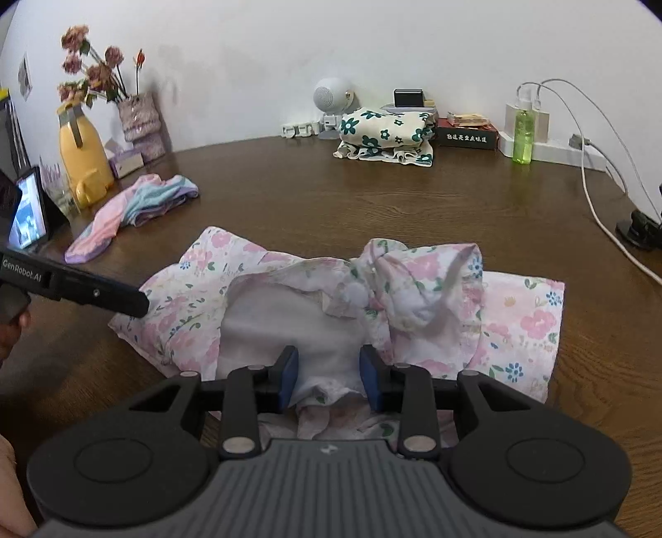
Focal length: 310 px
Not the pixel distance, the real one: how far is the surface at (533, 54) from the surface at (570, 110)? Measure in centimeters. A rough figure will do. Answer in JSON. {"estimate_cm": 13}
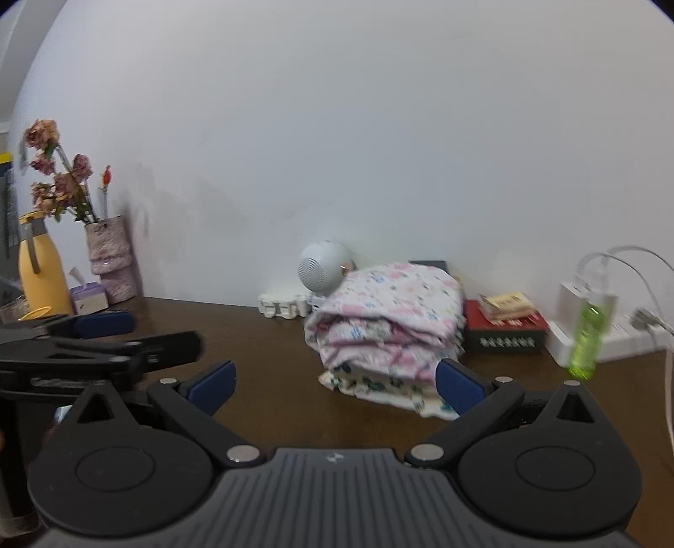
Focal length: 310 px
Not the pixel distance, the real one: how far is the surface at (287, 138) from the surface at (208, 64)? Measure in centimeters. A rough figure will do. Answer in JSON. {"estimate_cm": 28}
